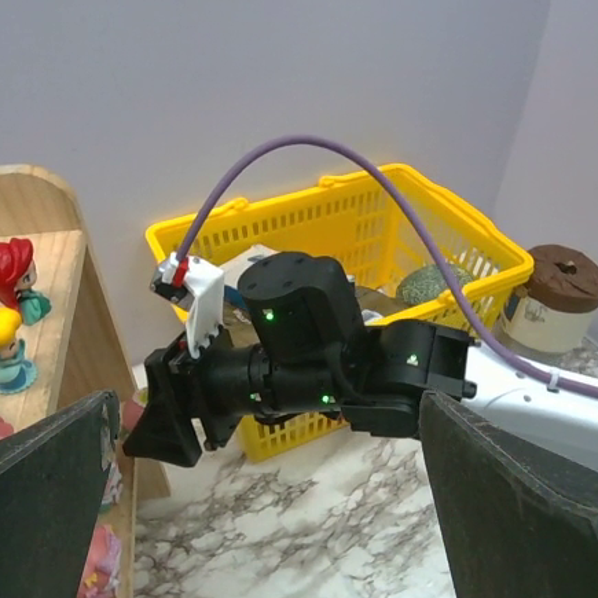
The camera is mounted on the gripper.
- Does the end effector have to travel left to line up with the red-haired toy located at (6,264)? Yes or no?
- yes
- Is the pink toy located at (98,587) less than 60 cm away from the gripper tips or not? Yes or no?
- yes
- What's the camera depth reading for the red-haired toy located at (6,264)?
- 32.5 cm.
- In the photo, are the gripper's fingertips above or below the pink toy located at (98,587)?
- Above.
